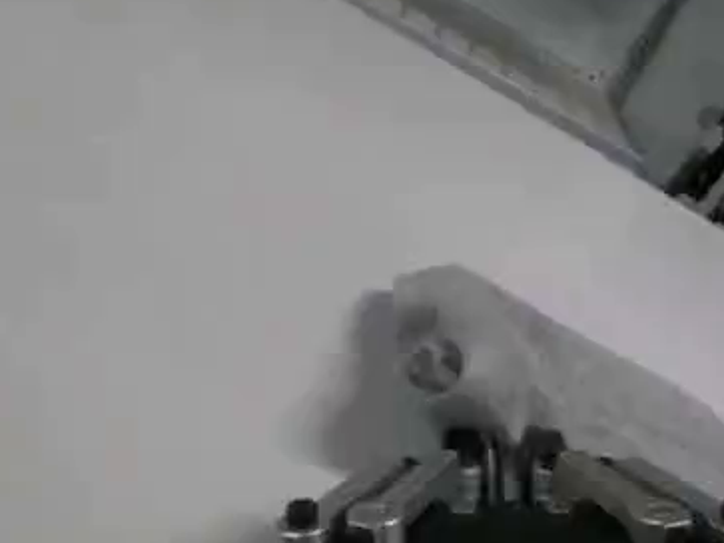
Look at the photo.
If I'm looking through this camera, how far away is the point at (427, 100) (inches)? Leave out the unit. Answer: 18.8
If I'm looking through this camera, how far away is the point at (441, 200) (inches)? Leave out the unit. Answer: 14.3
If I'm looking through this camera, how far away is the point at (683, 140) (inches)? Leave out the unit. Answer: 34.3
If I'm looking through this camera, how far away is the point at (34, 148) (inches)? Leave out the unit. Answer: 9.9
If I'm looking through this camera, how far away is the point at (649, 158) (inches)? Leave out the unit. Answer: 37.1
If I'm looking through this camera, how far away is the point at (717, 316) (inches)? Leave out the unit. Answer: 16.7
